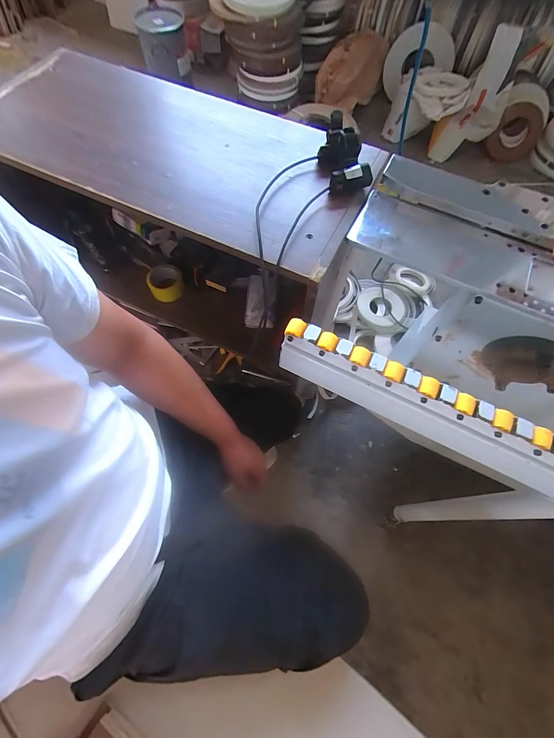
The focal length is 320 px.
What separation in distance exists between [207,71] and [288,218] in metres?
1.73

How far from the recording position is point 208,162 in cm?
54.5

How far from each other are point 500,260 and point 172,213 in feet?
1.78

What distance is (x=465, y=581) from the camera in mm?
1050

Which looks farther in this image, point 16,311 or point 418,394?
point 418,394

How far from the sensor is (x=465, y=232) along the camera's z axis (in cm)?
53.9

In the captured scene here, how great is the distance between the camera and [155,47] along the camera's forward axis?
139.0 centimetres

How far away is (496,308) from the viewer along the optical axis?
513 mm

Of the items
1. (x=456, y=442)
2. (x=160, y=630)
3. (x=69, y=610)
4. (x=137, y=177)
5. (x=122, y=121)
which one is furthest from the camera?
(x=122, y=121)

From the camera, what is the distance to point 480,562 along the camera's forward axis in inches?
41.88

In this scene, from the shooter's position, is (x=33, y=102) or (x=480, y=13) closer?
(x=33, y=102)

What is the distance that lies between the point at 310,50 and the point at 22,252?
5.143 feet

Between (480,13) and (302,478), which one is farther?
(480,13)

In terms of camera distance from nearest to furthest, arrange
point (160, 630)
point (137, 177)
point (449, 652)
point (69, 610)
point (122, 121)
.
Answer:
1. point (69, 610)
2. point (160, 630)
3. point (137, 177)
4. point (122, 121)
5. point (449, 652)

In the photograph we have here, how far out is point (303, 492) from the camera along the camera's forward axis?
3.754 feet

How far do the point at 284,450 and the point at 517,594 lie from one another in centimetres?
88.7

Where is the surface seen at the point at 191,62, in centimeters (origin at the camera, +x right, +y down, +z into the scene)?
(-39.8, -143.4, 148.0)

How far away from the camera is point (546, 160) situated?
161.2cm

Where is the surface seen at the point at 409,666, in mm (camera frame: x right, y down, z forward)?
(400, 902, 959)

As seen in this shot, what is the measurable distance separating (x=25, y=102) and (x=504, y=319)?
95.1 centimetres

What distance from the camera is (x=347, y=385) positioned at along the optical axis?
1.532 ft

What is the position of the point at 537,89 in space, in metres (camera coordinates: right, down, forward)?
(1.224, -1.315, 1.492)

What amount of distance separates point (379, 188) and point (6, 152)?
63.7 cm
